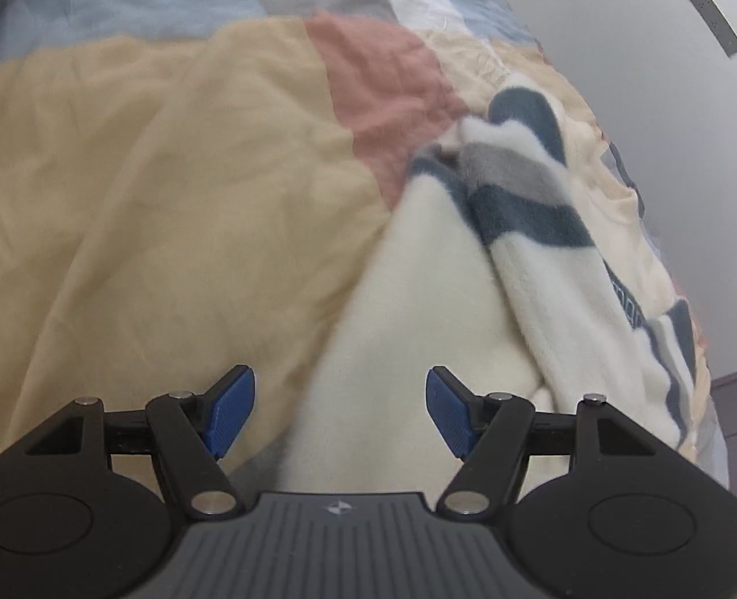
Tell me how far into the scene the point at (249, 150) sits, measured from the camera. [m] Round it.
0.19 metres.
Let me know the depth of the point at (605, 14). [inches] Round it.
47 inches.
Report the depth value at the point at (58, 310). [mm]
123 millimetres.
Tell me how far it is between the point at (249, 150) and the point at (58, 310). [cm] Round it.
12 centimetres.
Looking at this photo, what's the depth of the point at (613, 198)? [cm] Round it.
55 centimetres.
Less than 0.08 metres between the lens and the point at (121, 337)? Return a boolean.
False
